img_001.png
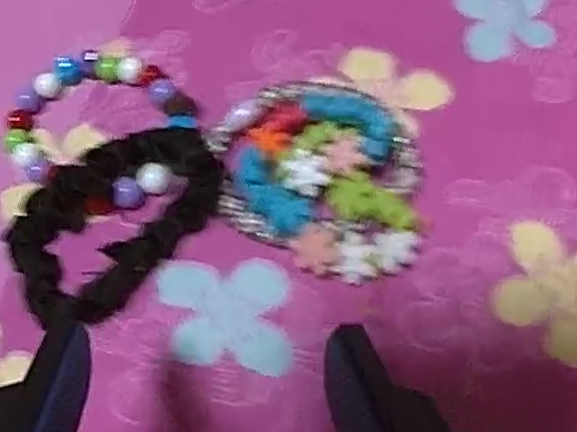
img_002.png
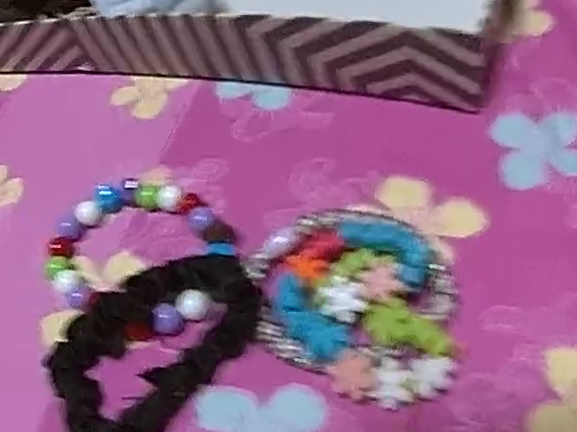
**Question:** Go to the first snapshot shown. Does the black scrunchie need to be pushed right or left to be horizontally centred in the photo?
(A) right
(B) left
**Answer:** (A)

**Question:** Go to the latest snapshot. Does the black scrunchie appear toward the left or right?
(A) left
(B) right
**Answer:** (A)

